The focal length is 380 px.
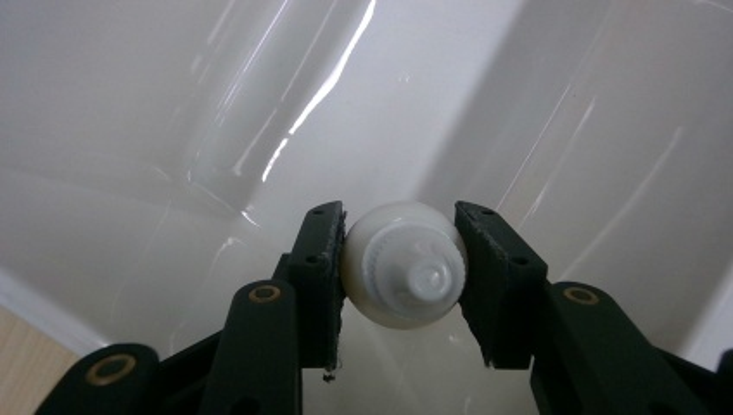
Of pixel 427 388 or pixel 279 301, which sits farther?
pixel 427 388

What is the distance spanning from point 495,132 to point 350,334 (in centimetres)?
12.8

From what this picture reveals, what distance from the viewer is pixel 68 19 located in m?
0.21

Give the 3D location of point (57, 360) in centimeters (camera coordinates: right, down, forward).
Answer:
(-16.7, 8.2, 20.1)

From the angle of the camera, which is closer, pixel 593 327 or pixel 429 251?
pixel 593 327

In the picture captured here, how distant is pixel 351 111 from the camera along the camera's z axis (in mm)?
196

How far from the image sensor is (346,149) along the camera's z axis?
196 millimetres

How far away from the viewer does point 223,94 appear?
0.20 meters

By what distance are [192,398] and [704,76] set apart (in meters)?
0.26

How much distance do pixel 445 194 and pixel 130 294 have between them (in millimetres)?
176

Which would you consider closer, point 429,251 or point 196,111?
point 429,251

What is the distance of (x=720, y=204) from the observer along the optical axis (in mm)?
188

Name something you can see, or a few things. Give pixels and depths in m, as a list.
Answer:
- round white plastic cap (403, 275): 0.080 m

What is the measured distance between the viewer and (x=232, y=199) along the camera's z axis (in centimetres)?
19.8

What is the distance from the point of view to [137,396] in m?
0.05

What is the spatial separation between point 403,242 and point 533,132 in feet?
0.46

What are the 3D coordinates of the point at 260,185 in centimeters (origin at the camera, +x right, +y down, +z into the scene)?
(-5.6, -1.2, 19.8)

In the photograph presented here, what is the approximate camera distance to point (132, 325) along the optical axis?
0.20 metres
